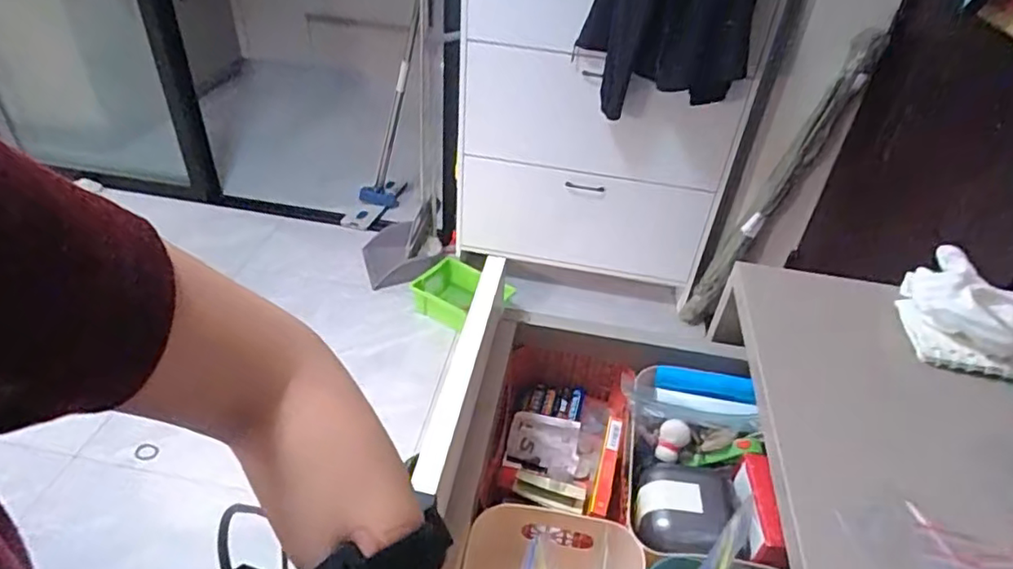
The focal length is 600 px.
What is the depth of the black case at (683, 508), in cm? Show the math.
Edges: (634, 508), (733, 508)
Actual size ≈ 7.8 cm
Size in pixels = 733 - 634 = 99 px
Distance from the camera = focal length * actual size / size in pixels = 600 * 7.8 / 99 = 47.3 cm
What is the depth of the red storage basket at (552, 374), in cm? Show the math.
Edges: (551, 349), (537, 504)
Actual size ≈ 14.6 cm
Size in pixels = sqrt((551 - 537)^2 + (504 - 349)^2) = 156 px
Distance from the camera = focal length * actual size / size in pixels = 600 * 14.6 / 156 = 56.2 cm
